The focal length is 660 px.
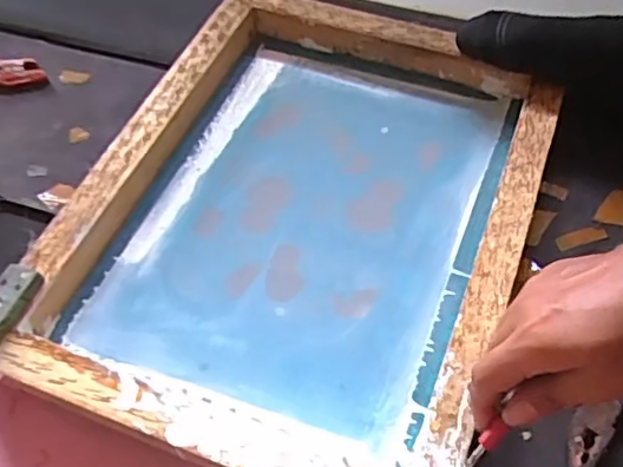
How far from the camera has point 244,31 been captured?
2.292 feet

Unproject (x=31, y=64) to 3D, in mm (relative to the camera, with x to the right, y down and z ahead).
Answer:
(-290, -178, 709)

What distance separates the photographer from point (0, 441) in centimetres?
50.8

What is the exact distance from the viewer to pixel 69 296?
1.789 feet

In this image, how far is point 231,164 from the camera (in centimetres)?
62.8

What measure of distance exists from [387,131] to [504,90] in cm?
12.7

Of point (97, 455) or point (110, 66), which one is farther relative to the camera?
point (110, 66)

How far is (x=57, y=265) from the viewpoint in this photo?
53.5 centimetres

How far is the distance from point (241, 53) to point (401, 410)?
41.1 cm

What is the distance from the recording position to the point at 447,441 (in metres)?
0.436

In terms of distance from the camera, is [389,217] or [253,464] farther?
[389,217]

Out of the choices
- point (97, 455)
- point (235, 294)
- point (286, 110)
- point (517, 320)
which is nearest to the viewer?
point (517, 320)

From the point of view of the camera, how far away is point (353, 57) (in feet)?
2.278

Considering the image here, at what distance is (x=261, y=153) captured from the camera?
0.634 metres

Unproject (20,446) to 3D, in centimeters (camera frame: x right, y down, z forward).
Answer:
(-21.2, 15.6, 50.5)

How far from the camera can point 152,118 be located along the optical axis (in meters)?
0.622

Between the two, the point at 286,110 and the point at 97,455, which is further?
the point at 286,110

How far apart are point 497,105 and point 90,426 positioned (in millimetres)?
469

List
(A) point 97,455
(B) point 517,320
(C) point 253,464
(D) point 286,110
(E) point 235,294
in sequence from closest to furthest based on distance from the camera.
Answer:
(B) point 517,320 → (C) point 253,464 → (A) point 97,455 → (E) point 235,294 → (D) point 286,110

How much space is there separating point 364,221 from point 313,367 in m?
0.143

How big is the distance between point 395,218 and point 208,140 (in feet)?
0.661

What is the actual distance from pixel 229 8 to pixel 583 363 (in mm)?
518

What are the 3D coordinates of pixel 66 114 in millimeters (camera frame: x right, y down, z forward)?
(-245, -121, 685)
